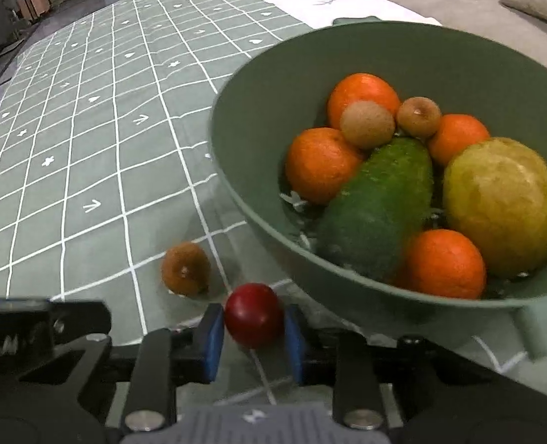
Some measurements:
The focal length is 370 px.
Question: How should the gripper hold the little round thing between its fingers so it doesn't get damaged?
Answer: Gently, without squeezing hard

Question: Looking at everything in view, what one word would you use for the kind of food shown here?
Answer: Fruit

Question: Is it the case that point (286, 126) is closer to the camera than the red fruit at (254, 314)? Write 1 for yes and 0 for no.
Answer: 0

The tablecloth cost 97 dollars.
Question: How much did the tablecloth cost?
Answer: The tablecloth cost 97 dollars.

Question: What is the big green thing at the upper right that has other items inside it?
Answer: A green bowl

